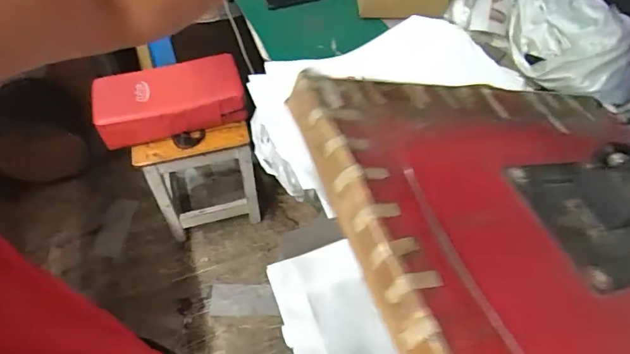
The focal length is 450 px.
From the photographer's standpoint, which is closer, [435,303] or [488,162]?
[435,303]

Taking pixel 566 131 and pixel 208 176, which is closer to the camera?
pixel 566 131

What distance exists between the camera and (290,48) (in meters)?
1.179

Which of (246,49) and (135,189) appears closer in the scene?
(246,49)

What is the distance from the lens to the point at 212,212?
1.532m

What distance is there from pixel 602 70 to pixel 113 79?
120.9 cm

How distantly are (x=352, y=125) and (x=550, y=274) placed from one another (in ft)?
0.662

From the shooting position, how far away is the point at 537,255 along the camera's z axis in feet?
1.194

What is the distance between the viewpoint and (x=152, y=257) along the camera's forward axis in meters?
1.574

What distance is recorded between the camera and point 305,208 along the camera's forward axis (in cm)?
165.9

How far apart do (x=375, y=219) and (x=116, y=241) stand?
59.19 inches

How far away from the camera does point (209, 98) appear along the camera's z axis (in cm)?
123.9

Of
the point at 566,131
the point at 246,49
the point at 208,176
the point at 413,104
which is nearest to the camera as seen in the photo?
the point at 413,104

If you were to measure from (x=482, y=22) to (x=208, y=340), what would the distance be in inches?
46.31

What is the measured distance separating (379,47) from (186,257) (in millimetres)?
995

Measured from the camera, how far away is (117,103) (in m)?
1.231

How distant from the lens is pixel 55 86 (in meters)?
1.589

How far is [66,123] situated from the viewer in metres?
1.582

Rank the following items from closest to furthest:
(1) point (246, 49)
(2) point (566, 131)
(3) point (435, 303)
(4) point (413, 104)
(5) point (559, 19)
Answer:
(3) point (435, 303), (4) point (413, 104), (2) point (566, 131), (5) point (559, 19), (1) point (246, 49)

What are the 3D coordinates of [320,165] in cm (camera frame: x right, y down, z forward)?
(0.5, -0.9, 38.1)

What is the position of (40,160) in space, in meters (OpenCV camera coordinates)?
(-0.996, -0.059, 1.625)

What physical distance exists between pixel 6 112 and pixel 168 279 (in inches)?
30.68

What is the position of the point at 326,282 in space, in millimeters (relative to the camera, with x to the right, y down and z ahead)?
(15, 135, 575)
